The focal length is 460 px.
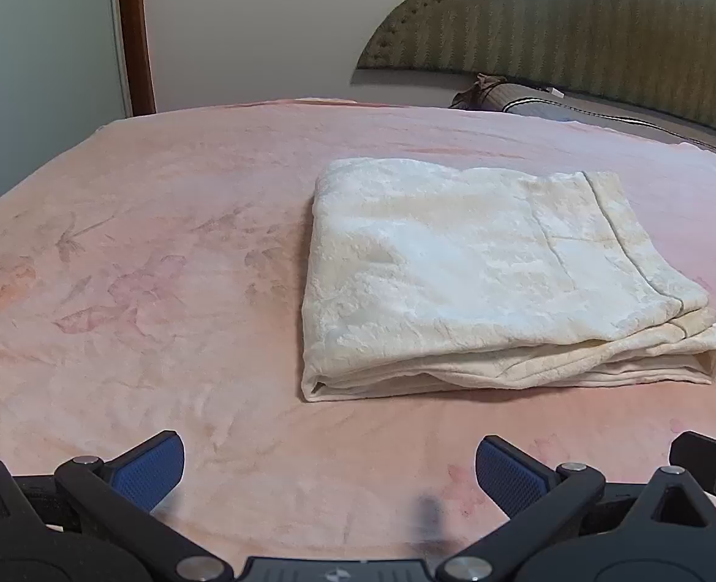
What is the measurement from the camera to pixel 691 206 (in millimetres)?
479

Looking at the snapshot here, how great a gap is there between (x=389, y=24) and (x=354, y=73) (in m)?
0.210

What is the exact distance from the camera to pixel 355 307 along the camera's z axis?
0.228 m

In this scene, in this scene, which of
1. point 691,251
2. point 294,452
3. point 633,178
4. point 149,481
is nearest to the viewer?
point 149,481

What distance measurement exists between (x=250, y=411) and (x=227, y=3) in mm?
1498

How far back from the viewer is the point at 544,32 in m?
1.248

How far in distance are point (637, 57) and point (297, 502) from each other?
1754 mm

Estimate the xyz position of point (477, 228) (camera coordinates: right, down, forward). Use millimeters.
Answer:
(83, -44, 308)

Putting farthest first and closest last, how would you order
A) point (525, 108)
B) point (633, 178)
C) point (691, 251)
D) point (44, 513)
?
point (525, 108), point (633, 178), point (691, 251), point (44, 513)

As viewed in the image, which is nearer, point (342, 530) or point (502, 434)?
point (342, 530)

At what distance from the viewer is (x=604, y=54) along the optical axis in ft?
4.128

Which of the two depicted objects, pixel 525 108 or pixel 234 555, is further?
pixel 525 108

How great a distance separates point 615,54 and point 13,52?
178.9 centimetres

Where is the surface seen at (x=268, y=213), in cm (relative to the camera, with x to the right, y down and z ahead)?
(-7.5, -6.6, 37.8)

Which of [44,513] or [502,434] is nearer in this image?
[44,513]

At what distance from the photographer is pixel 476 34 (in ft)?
4.196

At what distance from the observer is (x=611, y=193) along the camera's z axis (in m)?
0.345

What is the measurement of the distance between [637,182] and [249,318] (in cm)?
54.4

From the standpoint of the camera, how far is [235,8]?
1.261 meters

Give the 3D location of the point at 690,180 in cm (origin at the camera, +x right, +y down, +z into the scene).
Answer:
(53.0, -18.8, 56.8)

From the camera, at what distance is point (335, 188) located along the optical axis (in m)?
0.306

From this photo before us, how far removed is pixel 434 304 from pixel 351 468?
92 mm

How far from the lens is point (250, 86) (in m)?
1.415
